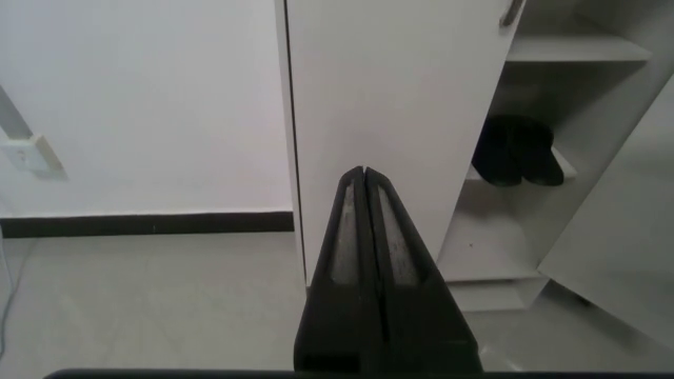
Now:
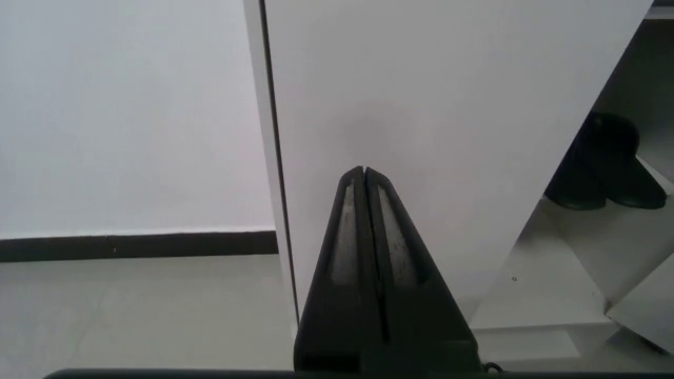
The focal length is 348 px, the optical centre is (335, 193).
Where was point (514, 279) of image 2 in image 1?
[471, 245]
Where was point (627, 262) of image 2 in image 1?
[550, 229]
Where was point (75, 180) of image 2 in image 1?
[129, 169]
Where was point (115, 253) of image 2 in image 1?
[155, 229]
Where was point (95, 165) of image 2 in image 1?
[146, 157]
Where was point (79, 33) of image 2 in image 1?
[147, 59]
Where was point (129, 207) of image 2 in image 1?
[169, 191]
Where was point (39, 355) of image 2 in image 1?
[103, 305]
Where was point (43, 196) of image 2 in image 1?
[103, 182]
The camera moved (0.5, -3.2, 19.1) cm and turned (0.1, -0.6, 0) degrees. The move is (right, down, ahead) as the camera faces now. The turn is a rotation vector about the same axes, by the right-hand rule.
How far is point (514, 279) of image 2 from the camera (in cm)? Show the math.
Same point in image 1: (471, 245)
Lens distortion: small
Without the rotation = (471, 245) rotated by (-0.1, 0.6, 0) degrees = (475, 246)
Disparity in x = 475 - 514 = -39 px
Pixels from centre = 475 - 335 = 140 px
Depth = (focal length * move right - pixels from centre * move ahead) / disparity = (348 * 0.5 - 140 * 19.1) / (-39) = (174 - 2674) / (-39) = -2500 / (-39) = 64.1 cm
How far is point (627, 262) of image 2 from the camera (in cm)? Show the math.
Same point in image 1: (550, 229)
Lens distortion: small
Without the rotation = (550, 229) rotated by (-0.1, 0.6, 0) degrees = (555, 230)
Disparity in x = 555 - 627 = -72 px
Pixels from centre = 555 - 335 = 220 px
Depth = (focal length * move right - pixels from centre * move ahead) / disparity = (348 * 0.5 - 220 * 19.1) / (-72) = (174 - 4202) / (-72) = -4028 / (-72) = 55.9 cm
